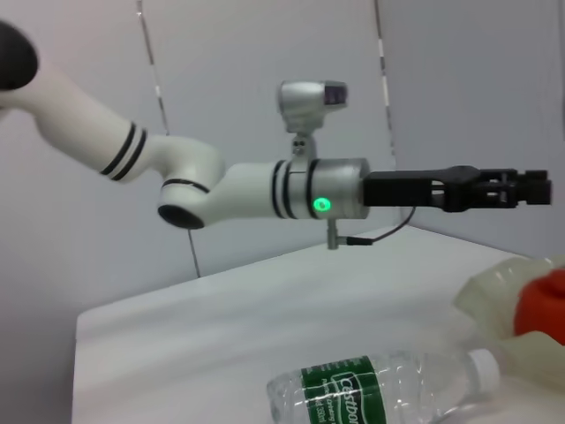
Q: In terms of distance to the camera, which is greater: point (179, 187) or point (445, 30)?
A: Point (445, 30)
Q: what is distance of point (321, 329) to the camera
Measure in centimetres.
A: 62.2 cm
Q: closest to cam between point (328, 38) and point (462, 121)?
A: Point (462, 121)
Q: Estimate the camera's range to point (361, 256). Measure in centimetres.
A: 87.6 cm
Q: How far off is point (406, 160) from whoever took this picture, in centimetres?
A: 96.0 cm
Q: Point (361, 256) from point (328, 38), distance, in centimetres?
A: 37.3 cm
